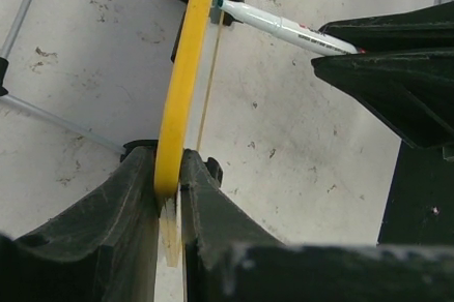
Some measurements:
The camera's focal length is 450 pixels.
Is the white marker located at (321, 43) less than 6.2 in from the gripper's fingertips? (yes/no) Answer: Yes
